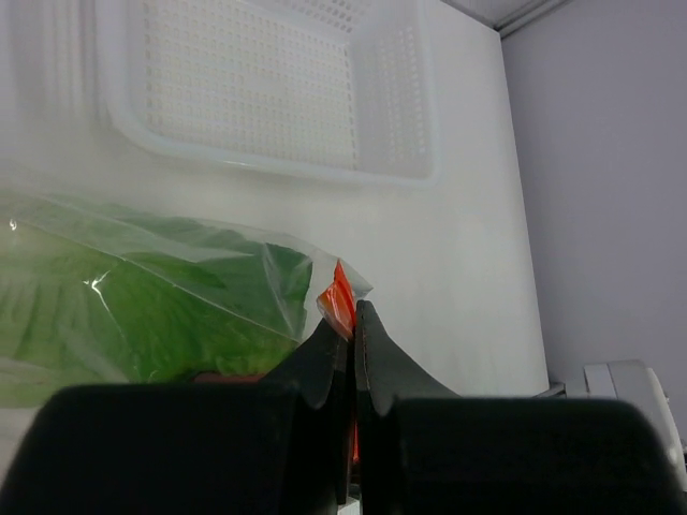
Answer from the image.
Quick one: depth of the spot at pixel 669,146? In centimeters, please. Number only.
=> 65.6
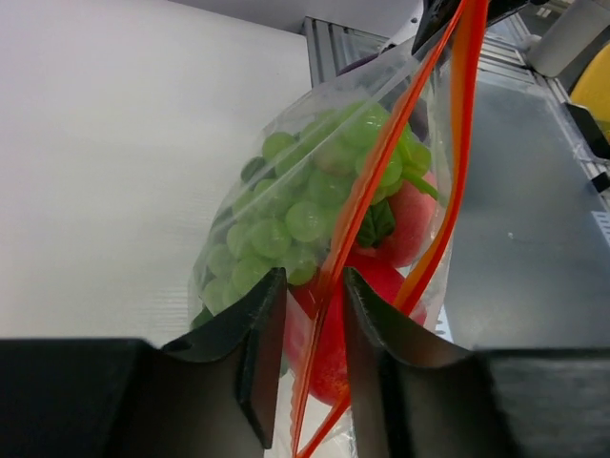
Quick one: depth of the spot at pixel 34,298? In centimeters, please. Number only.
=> 29.8
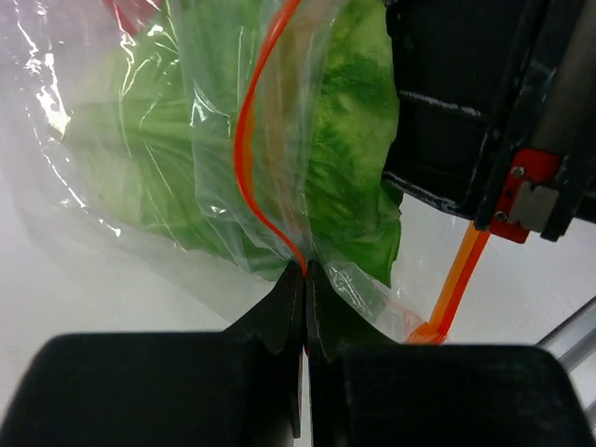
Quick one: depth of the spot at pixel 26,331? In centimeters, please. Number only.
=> 21.2
